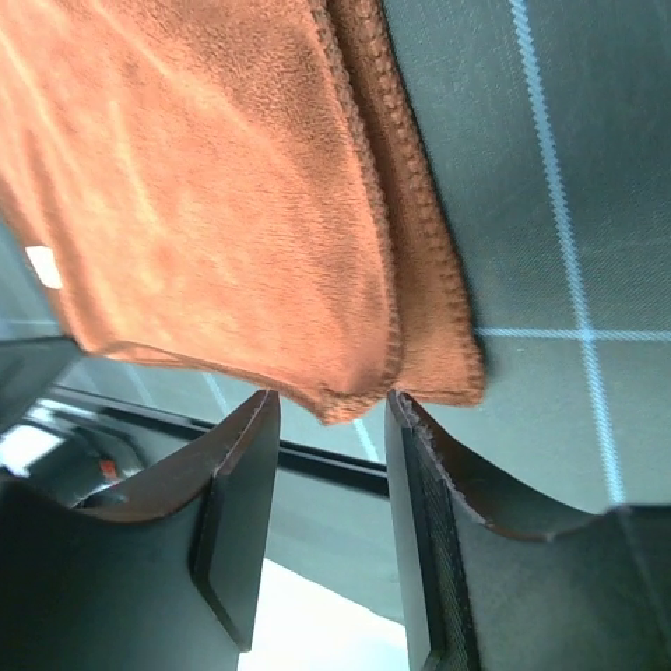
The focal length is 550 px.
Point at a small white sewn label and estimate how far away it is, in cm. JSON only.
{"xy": [41, 257], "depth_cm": 32.6}
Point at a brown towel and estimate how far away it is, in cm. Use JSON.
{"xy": [185, 146], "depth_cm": 19.5}
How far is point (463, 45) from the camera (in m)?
0.124
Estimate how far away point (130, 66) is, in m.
0.189
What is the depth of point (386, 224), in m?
0.160
